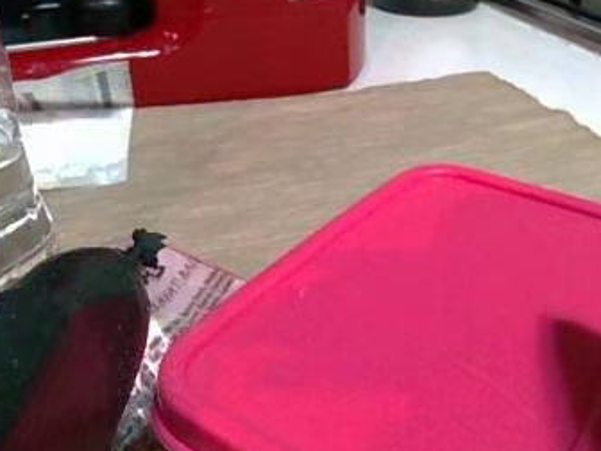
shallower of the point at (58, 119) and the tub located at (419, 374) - The tub located at (419, 374)
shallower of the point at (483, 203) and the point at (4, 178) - The point at (483, 203)
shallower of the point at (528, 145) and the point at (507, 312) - The point at (507, 312)
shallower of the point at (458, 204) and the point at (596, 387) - The point at (596, 387)
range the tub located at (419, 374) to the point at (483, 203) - 52 mm
